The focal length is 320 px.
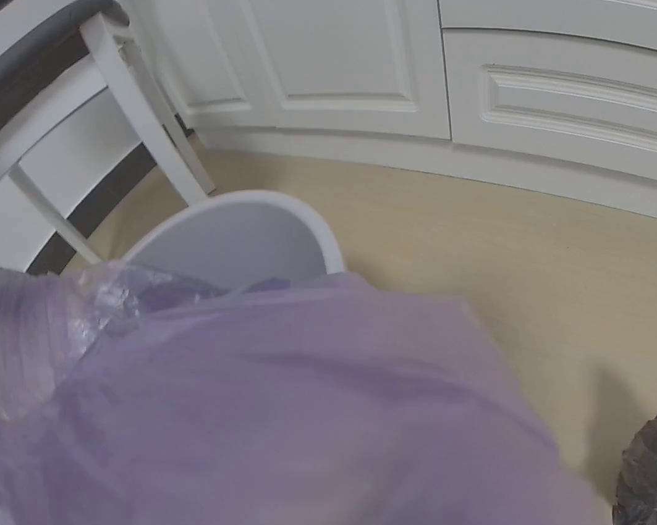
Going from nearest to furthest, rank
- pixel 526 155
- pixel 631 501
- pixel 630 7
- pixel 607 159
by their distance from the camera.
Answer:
pixel 631 501 → pixel 630 7 → pixel 607 159 → pixel 526 155

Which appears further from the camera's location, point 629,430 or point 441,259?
point 441,259

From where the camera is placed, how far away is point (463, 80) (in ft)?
1.237

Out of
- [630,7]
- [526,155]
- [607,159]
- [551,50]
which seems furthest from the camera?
[526,155]

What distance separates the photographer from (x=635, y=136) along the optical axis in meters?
0.270

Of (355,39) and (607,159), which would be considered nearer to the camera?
(607,159)

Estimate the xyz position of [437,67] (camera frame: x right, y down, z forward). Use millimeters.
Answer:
(136, -274, 386)

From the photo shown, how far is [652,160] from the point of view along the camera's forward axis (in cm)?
26.9

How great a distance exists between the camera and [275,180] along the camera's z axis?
2.369 feet

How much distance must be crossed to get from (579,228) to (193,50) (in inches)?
33.37

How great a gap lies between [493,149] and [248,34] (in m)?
0.487

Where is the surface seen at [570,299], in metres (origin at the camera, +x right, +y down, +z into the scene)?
(0.299, 0.049, 0.322)

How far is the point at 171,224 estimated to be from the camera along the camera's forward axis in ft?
0.882

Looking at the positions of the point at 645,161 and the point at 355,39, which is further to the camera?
the point at 355,39

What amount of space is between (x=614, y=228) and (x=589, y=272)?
0.337 feet

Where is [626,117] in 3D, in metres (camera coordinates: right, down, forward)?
(0.355, -0.190, 0.262)

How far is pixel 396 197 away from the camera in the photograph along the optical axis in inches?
21.83

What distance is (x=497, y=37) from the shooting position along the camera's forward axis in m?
0.304

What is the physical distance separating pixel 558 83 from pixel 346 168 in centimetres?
43.7

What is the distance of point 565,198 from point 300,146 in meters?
0.556

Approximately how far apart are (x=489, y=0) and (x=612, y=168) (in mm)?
286

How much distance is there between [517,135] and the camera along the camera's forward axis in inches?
15.25

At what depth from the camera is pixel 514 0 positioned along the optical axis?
0.256 metres
